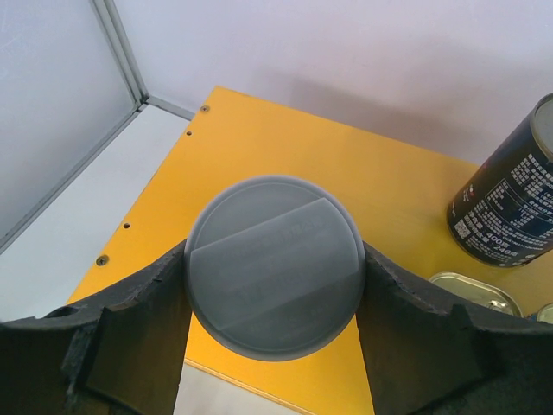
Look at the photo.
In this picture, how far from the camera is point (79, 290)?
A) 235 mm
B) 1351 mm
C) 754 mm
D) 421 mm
A
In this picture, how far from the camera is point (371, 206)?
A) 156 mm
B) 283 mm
B
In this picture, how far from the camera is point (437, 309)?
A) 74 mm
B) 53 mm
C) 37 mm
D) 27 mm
A
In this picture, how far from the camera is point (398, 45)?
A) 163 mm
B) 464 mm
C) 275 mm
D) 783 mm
B
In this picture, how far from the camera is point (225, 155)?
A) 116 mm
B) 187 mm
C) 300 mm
C
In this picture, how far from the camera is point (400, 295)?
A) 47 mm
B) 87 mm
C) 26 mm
B
